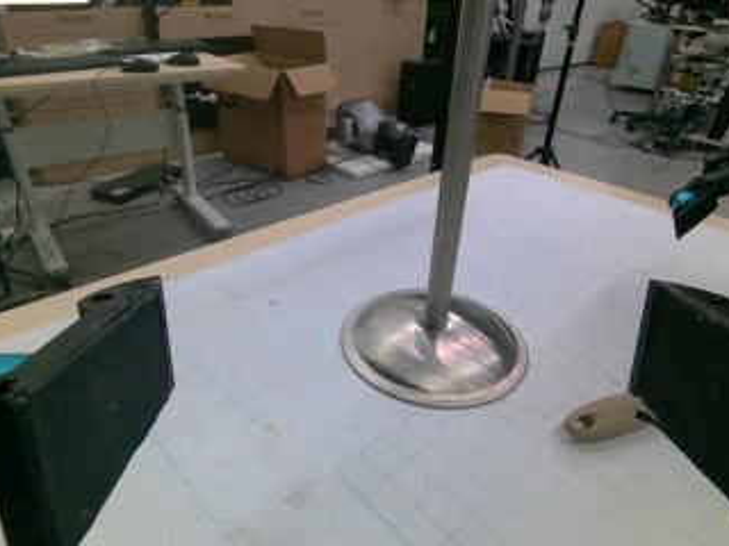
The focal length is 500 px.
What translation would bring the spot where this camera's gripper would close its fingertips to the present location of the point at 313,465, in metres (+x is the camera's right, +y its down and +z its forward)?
(-0.038, 0.110, 0.186)

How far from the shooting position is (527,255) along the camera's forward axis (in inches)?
21.33

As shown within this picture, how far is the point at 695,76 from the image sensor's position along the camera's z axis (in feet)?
11.668

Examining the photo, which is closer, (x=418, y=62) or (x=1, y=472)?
(x=1, y=472)

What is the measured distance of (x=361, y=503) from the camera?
10.99 inches

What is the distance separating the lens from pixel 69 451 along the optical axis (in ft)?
0.194

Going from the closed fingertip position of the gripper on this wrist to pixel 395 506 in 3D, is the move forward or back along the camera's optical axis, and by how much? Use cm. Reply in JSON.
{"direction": "forward", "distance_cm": 16.6}

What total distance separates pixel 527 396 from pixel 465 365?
4.9 centimetres

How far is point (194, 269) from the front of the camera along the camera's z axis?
490 mm

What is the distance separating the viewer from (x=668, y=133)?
3.195 m

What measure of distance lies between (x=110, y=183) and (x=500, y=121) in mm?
1957

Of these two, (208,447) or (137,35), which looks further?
(137,35)

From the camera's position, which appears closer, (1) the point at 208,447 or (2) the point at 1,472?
(2) the point at 1,472

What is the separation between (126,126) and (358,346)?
1.745 meters

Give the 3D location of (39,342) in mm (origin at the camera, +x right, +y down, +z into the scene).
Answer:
(-258, 55, 384)

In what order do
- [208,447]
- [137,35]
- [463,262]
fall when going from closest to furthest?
[208,447]
[463,262]
[137,35]

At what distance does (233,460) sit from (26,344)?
0.213m

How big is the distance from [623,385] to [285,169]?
209.6 centimetres

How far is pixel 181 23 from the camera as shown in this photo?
7.284ft

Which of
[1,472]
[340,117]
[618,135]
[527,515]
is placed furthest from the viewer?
[618,135]

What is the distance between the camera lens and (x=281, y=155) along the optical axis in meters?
2.292

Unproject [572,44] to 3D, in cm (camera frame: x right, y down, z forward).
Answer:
(71.2, -78.3, 169.8)

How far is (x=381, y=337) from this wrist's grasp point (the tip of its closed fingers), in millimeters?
292

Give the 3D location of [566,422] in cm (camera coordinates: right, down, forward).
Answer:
(13.1, 9.7, 32.5)

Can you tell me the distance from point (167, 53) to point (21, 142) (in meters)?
0.566

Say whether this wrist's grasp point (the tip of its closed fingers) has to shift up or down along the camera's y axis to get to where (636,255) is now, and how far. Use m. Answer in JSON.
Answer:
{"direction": "up", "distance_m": 0.026}

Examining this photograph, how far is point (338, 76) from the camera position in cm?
290.0
